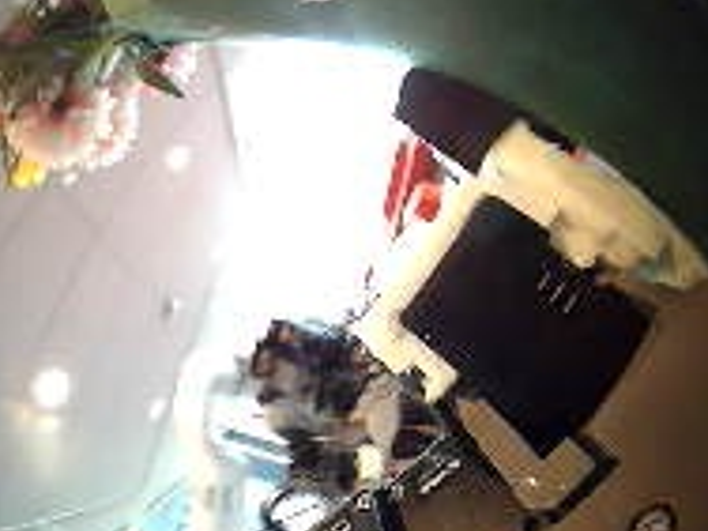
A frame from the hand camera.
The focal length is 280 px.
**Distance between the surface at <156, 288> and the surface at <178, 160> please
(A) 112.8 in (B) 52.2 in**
(B) 52.2 in

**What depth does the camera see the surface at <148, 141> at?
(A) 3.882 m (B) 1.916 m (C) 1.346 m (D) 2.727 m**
(B) 1.916 m

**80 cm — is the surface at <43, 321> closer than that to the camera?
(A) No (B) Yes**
(A) No

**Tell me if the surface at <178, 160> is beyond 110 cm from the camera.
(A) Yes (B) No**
(A) Yes

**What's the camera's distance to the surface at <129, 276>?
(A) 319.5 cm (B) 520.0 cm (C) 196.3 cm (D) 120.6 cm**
(C) 196.3 cm

